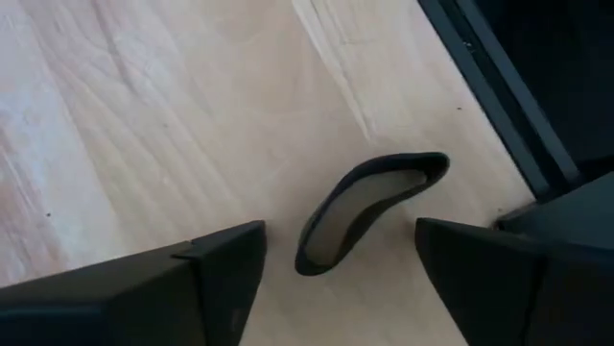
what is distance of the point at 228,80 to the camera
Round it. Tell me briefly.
The camera sees the point at 228,80 at a depth of 11cm.
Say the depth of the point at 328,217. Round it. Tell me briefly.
From the viewpoint of this photo, the point at 328,217 is 11cm away.
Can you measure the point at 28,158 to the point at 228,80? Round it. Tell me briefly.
From the point at 28,158 to the point at 228,80 it is 8cm.
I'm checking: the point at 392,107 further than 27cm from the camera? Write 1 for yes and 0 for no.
0
